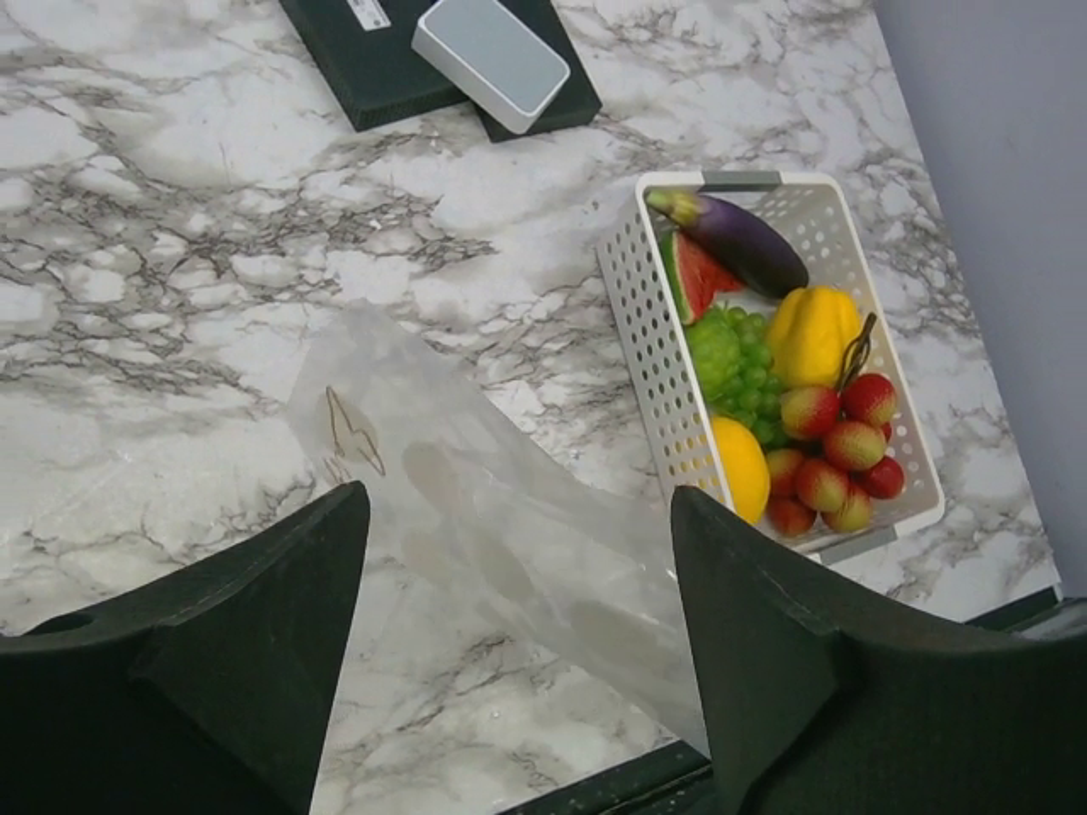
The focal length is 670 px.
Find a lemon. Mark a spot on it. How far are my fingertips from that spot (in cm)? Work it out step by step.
Where the fingertips would meet: pixel (518, 500), depth ≈ 14.9 cm
Lemon: pixel (737, 445), depth ≈ 47.1 cm
Ahead = object depth − fingertip depth = 47.1 − 14.9 = 32.2 cm
Right of the fingertips ≈ 14.0 cm
Down from the fingertips ≈ 0.2 cm
Total distance = √(ahead² + right² + down²) = √(32.2² + 14.0² + 0.2²) = 35.1 cm
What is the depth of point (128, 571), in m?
0.363
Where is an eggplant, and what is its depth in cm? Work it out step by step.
Pixel: (741, 241)
Edges: (713, 256), (748, 212)
Size in the image = √((748 − 713)² + (256 − 212)²) = 56 px
Physical size ≈ 4.1 cm
Distance from the camera = focal length × physical size ÷ size in the image = 670 × 4.1 ÷ 56 = 49.1 cm
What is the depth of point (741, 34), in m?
0.681
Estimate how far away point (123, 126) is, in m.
0.415
